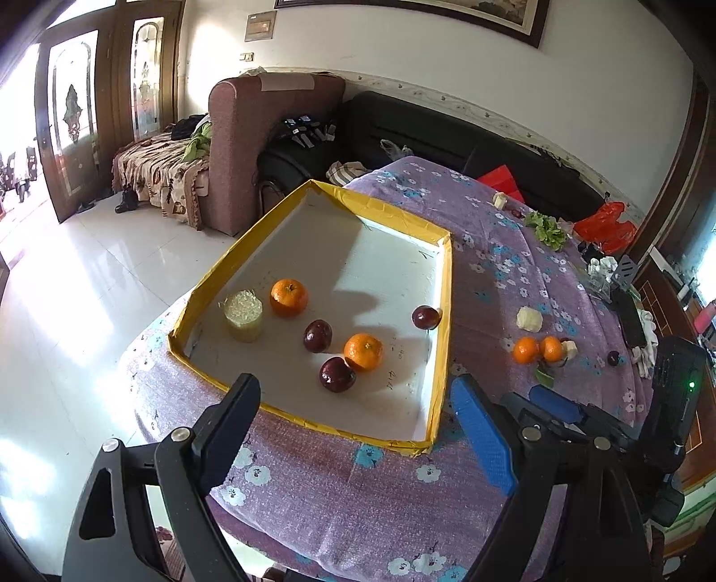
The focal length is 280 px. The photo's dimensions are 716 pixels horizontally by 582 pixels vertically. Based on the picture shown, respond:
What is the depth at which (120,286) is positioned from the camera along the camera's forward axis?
1.11 meters

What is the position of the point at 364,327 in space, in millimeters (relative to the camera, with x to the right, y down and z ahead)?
(8, 27, 284)

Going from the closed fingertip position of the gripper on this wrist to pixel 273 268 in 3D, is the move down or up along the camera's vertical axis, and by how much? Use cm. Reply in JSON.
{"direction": "up", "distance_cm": 7.2}

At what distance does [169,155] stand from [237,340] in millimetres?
1938

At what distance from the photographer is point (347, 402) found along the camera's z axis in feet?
0.74

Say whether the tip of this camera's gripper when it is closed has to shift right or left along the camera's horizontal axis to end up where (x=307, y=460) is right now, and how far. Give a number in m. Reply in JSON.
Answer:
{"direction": "left", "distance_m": 0.037}

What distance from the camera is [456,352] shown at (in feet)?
0.96

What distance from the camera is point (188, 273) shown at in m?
1.27

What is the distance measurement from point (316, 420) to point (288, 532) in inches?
3.86

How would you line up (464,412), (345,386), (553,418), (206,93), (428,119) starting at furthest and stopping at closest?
(206,93) → (428,119) → (345,386) → (553,418) → (464,412)

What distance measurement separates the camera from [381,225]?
1.334ft

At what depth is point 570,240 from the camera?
2.011 feet

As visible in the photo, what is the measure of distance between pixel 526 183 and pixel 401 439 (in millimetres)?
1622

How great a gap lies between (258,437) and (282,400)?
0.04 metres

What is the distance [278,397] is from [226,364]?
5.5 centimetres

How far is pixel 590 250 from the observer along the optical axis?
1.807ft

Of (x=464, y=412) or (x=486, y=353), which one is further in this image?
(x=486, y=353)

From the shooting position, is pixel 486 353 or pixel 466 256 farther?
pixel 466 256

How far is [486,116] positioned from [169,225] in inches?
85.52

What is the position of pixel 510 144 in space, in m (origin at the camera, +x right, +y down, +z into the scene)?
(0.896, -0.911, 1.231)

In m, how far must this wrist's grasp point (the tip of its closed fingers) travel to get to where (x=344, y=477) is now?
0.11

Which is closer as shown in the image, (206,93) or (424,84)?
(424,84)

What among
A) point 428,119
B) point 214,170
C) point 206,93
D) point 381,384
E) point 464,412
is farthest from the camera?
point 206,93

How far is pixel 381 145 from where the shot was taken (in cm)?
133.9

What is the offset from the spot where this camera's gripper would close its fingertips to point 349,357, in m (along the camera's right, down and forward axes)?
(-0.006, 0.013, 0.103)

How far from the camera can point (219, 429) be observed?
73mm

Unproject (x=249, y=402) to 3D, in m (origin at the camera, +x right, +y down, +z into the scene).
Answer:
(-0.042, 0.039, 0.097)
